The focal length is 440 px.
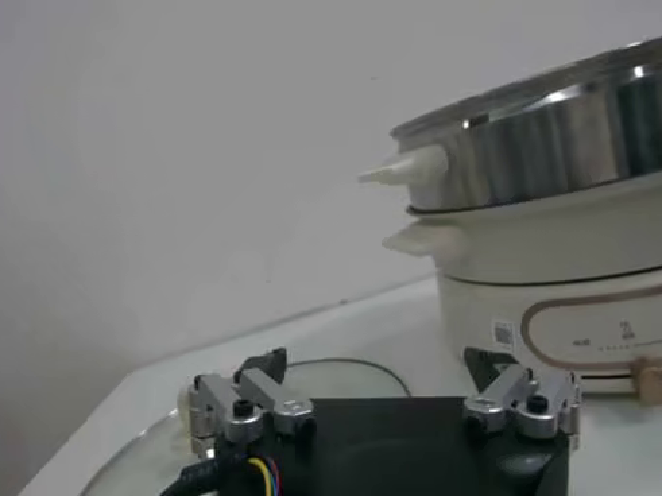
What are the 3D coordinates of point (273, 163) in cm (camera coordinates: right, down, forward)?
(-8.6, -12.6, 67.3)

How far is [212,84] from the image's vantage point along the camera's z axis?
648mm

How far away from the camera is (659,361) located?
25.9cm

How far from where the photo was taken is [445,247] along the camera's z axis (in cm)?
33.1

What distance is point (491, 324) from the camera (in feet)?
1.067

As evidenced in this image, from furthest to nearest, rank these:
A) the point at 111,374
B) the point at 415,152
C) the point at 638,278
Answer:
the point at 111,374 > the point at 415,152 > the point at 638,278

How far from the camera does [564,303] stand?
279mm

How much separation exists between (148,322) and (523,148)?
611 millimetres

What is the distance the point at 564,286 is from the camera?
10.94 inches

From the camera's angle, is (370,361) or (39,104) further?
(39,104)

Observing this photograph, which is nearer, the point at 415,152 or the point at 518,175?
the point at 518,175

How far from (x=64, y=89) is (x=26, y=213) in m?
0.184

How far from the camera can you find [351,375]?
1.478ft

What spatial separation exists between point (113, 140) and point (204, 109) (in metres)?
0.135

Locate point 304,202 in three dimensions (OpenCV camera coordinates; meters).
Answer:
(-0.040, -0.069, 0.686)

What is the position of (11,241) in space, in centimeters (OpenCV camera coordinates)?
(-46.0, -0.9, 65.7)

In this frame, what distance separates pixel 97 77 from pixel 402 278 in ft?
1.754

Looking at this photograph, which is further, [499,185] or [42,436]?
[42,436]

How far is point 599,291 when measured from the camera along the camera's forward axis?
10.45 inches

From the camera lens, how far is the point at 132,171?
658 millimetres

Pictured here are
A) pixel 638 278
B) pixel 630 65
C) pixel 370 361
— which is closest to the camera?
pixel 630 65

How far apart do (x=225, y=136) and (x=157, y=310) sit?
285 mm

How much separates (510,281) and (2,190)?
2.261 ft
